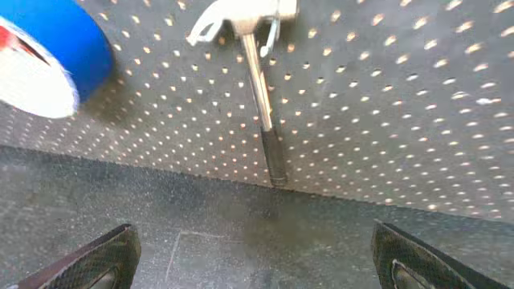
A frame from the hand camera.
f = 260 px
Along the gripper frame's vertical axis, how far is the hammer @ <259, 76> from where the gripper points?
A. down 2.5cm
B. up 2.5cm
B.
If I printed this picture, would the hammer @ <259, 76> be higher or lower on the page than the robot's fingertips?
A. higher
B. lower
A.
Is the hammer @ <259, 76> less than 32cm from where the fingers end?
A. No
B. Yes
B.
